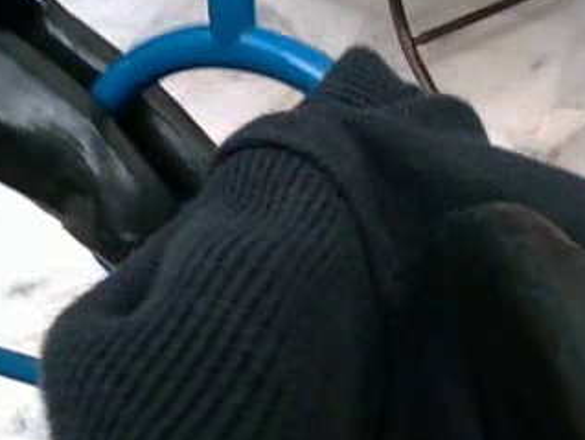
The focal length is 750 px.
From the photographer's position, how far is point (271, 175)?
0.275 feet

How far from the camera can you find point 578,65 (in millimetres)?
1268

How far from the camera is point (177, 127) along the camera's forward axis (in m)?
0.136

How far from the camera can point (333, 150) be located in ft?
0.298

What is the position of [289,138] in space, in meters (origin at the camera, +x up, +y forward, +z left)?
(0.010, 0.090, 0.000)

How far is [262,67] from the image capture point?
12.0 cm

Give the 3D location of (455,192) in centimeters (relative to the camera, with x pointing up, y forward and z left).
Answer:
(0.4, 9.6, -2.1)

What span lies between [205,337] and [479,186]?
0.049 m

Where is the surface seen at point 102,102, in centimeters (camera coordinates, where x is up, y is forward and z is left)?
(2.0, 13.3, 3.3)

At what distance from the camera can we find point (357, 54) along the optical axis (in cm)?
11.6

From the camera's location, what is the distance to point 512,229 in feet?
0.269

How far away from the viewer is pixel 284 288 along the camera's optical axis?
0.068 metres

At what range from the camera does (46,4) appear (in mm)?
157
